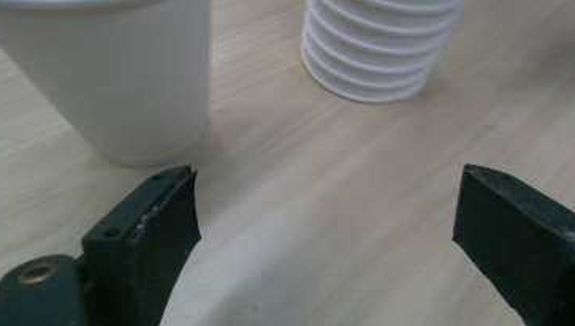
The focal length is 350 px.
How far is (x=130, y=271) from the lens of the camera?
65mm

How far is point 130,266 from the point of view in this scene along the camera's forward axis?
65 millimetres

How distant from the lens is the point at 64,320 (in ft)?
0.168

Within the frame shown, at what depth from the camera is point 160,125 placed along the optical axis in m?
0.145

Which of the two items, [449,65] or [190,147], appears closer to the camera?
[190,147]

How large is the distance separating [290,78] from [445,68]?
11.2 centimetres

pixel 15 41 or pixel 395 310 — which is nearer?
pixel 15 41

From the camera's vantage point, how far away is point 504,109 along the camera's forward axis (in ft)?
0.719

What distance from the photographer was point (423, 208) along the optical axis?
170 mm

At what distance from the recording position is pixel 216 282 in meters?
0.141

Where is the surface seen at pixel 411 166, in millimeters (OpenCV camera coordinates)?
(67, 2, 185)

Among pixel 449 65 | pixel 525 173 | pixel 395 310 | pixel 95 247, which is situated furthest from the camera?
pixel 449 65

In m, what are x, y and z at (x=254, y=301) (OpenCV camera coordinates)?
(-0.013, 0.056, 0.138)

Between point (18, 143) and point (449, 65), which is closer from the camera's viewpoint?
point (18, 143)

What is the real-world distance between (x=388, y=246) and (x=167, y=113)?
11.4 cm

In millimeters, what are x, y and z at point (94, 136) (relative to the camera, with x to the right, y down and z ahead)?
(-83, -11, 148)

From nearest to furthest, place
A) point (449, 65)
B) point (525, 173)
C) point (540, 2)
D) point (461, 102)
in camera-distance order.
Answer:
point (525, 173), point (461, 102), point (449, 65), point (540, 2)

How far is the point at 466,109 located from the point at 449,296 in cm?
12.3

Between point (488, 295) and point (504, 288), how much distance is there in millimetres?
96

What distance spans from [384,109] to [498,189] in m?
0.143

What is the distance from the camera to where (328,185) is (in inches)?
6.84

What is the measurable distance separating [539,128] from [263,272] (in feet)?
0.634

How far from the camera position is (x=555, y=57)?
261mm
